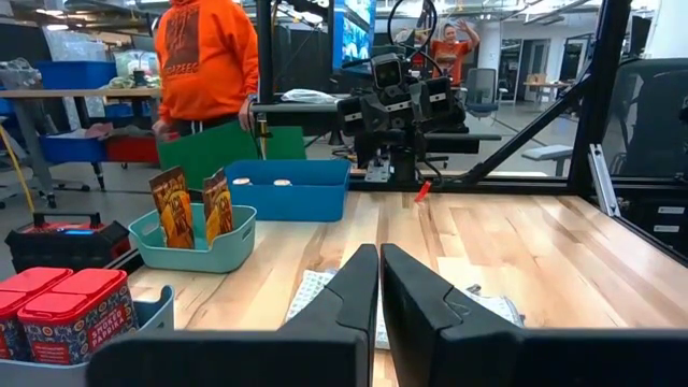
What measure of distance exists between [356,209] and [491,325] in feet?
2.01

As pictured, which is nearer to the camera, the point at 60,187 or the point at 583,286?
the point at 583,286

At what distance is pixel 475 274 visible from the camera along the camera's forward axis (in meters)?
0.44

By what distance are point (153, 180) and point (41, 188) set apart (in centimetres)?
378.6

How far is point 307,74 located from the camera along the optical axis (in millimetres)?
1387

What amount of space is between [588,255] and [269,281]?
43.8 cm

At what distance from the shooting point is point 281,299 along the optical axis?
40.2 centimetres

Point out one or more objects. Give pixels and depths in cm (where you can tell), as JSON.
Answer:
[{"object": "orange hoodie", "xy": [204, 54]}, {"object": "wooden table", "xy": [516, 232], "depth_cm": 55.8}]

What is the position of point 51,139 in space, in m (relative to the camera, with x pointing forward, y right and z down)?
(3.074, -2.642, -0.514)

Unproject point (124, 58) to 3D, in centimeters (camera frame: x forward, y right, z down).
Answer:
(285.6, -184.7, -114.6)

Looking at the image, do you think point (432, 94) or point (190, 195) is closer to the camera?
point (432, 94)

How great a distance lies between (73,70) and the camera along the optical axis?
9.002ft

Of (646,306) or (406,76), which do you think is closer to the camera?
(646,306)

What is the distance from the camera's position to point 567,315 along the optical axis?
1.197 feet

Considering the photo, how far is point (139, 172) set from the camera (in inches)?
157.19

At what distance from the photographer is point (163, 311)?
297mm

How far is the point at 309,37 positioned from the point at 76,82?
8.178 ft

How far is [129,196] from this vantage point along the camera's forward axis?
3.38 m
